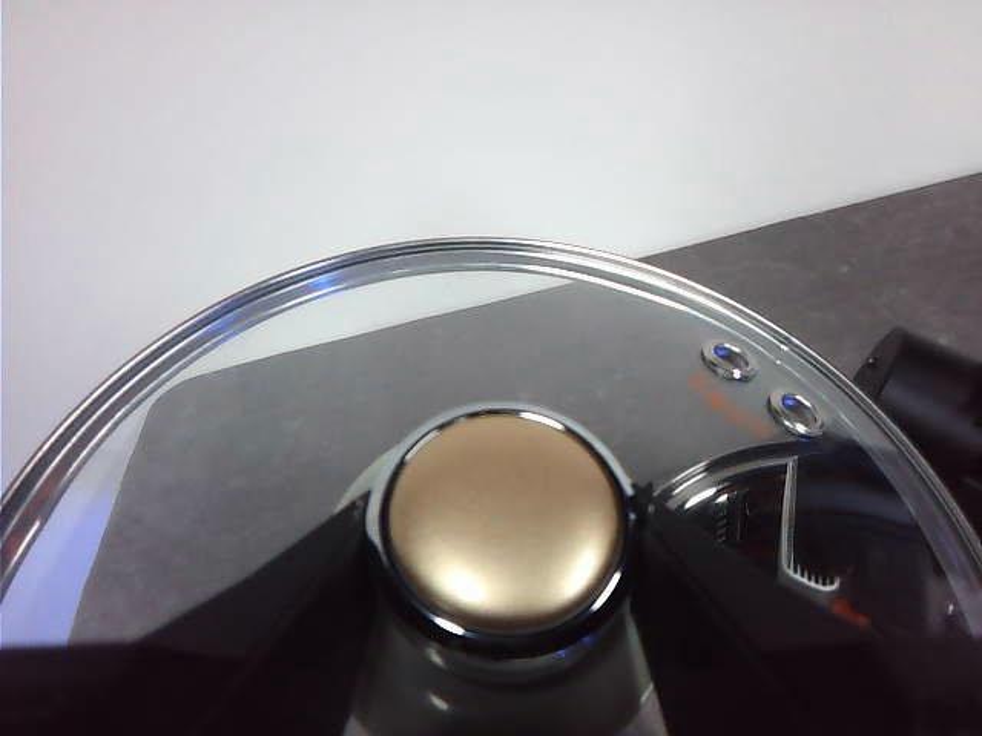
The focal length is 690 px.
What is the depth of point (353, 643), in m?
0.105
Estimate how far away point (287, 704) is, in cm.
8.2
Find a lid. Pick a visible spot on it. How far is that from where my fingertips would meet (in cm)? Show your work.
Where the fingertips would meet: pixel (508, 536), depth ≈ 12.3 cm
Lid: pixel (479, 483), depth ≈ 10.6 cm
Forward = object depth − fingertip depth = 10.6 − 12.3 = -1.7 cm
Right of the fingertips ≈ -0.4 cm
Down from the fingertips ≈ -1.2 cm
Distance = √(forward² + right² + down²) = √((-1.7)² + (-0.4)² + (-1.2)²) = 2.1 cm
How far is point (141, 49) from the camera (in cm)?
67.1
